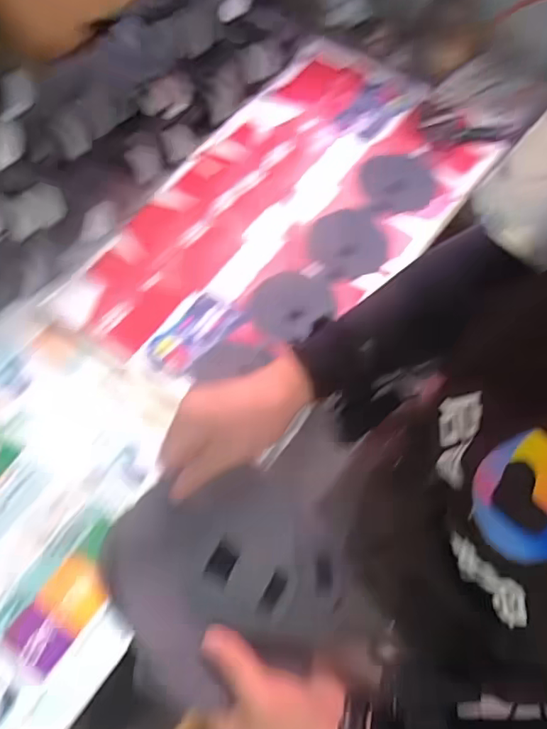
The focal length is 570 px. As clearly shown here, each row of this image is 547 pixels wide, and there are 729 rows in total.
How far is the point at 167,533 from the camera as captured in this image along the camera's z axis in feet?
1.50

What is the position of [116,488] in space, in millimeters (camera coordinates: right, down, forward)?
(-235, 188, 868)

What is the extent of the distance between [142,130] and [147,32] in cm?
19.5

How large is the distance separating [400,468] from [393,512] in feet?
0.14

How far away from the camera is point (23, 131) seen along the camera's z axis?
977mm

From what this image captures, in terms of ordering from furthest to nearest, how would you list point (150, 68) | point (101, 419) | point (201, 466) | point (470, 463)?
point (150, 68) → point (101, 419) → point (201, 466) → point (470, 463)

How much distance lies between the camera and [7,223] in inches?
38.52

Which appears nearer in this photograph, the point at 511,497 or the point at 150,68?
the point at 511,497

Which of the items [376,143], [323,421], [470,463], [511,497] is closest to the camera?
[511,497]

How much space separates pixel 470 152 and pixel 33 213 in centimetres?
80.1

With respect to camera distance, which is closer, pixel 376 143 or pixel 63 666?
pixel 63 666

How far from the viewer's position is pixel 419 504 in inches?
20.88

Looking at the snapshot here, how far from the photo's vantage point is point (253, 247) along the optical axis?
1.03m

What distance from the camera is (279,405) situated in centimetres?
46.1

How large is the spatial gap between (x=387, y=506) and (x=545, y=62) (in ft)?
3.62

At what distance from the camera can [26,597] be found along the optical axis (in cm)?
80.4

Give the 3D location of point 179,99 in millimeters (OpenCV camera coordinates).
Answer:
(-173, -488, 1107)

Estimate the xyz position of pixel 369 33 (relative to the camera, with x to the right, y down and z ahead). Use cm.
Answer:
(23.0, -78.4, 139.6)

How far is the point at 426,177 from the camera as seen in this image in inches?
43.58

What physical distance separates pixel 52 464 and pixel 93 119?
607mm

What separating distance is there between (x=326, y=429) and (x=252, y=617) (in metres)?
0.17

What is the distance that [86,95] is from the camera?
105.4 cm

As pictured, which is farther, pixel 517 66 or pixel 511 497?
pixel 517 66
